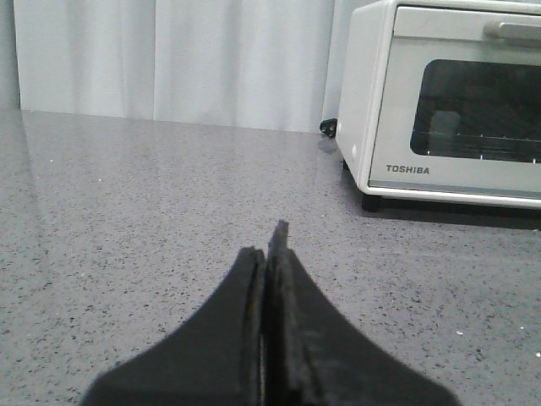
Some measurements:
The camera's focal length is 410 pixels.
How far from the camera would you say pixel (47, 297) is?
268 millimeters
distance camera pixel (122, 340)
235 millimeters
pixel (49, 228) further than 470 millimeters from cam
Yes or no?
no
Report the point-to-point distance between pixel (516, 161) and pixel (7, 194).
497 millimeters
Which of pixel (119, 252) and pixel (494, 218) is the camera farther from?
pixel (494, 218)
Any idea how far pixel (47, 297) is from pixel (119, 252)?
66 millimeters
